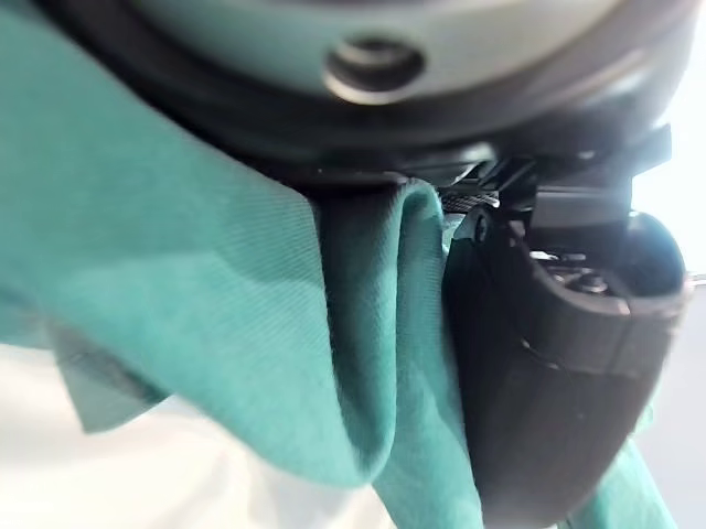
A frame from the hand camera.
How much distance separates the camera from pixel (172, 351)? Tell me briefly.
In camera coordinates, pixel (172, 351) has a depth of 0.05 m.
Need the closer of pixel (580, 505) and pixel (216, 226) to the camera. Tell me briefly.
In the comparison between pixel (580, 505) and pixel (216, 226), the closer to the camera is pixel (216, 226).
How far are pixel (535, 473) and pixel (580, 505) from each other? Tell me briefly.
Straight-line distance, pixel (535, 473) to pixel (580, 505): 0.02 m.
Does pixel (622, 510) appear closer to the camera than pixel (183, 315) in this picture?
no
Pixel (172, 351) to pixel (622, 510), how far? Tell me briefly.
Between pixel (172, 351) and pixel (622, 510), the distance is 0.11 m.
How far is pixel (535, 473) from me, looking through this camera? Tell me briefly.
The camera sees pixel (535, 473) at a depth of 0.07 m.
Could you check if pixel (376, 455) is closer to the camera than 0.09 m?
yes
what is distance between pixel (376, 455) and pixel (183, 315)
Tell me briefly.
The vector from pixel (376, 455) to pixel (183, 315) has a length of 0.04 m.
